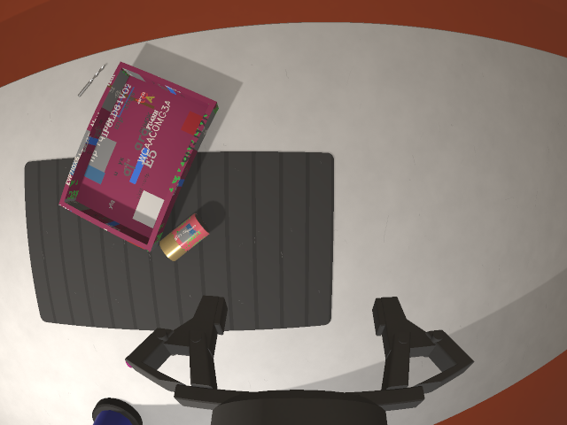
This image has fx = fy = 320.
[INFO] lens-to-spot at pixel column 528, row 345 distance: 53.8 cm
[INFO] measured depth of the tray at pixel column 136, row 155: 39.7 cm
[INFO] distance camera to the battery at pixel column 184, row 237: 38.7 cm
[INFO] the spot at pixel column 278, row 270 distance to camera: 44.0 cm
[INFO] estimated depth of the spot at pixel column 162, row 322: 42.5 cm
